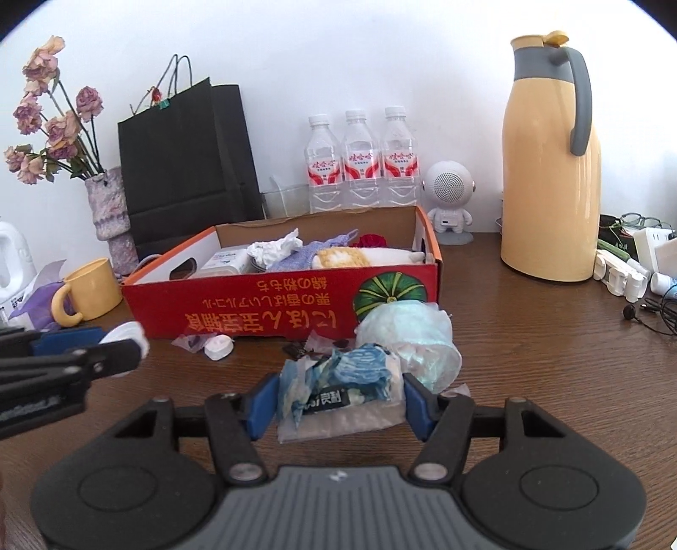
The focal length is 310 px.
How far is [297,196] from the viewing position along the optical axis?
0.519 meters

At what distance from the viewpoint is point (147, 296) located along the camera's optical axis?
287 mm

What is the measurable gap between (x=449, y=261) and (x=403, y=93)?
12.02 inches

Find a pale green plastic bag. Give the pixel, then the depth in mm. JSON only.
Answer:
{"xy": [406, 339], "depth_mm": 183}

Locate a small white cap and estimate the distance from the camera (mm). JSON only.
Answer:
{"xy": [219, 348], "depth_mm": 274}

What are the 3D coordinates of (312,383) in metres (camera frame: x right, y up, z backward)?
(-0.012, -0.032, -0.126)

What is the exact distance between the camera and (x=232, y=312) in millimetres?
278

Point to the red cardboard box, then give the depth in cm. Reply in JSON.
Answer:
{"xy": [271, 313], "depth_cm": 27.2}

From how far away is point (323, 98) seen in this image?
1.533ft

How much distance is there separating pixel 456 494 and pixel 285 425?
8.8 cm

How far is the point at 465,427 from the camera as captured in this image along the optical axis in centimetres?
7.3

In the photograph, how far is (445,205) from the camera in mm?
466

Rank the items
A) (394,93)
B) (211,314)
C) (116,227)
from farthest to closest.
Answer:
(116,227)
(394,93)
(211,314)

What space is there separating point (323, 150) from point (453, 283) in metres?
0.301

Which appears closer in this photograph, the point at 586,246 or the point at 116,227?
the point at 586,246

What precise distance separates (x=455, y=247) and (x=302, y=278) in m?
0.308

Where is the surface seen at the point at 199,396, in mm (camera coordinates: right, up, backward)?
(-115, -74, -231)

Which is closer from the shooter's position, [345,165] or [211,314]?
[211,314]

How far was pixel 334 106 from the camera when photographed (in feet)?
1.553

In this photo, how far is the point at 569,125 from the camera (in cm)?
23.6
